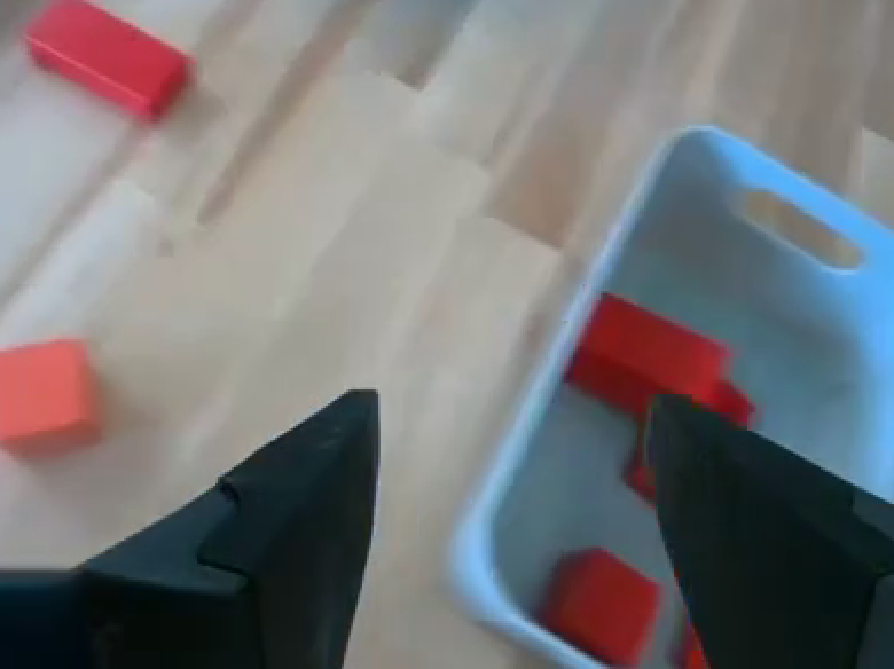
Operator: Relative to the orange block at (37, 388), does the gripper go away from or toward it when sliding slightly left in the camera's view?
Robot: Toward
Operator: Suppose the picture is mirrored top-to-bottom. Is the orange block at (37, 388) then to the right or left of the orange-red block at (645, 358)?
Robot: Left
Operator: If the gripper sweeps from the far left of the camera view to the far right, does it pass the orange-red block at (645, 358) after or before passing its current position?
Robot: After
